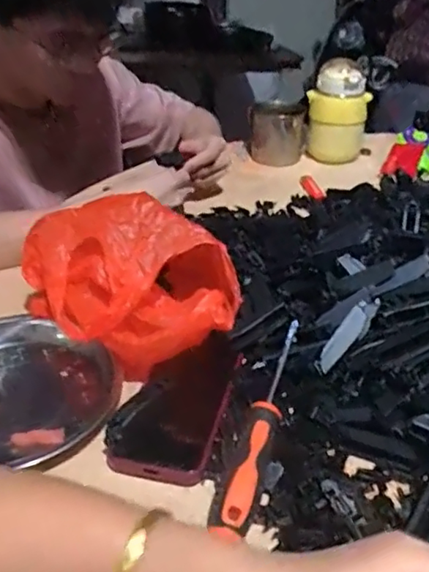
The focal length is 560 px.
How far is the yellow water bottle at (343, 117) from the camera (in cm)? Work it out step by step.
Edge pixels: (339, 57), (339, 164)
True size ≈ 18.4 cm
Size in pixels = 164 − 57 = 107 px
Distance from the camera = focal length × true size / size in pixels = 560 × 18.4 / 107 = 96.3 cm
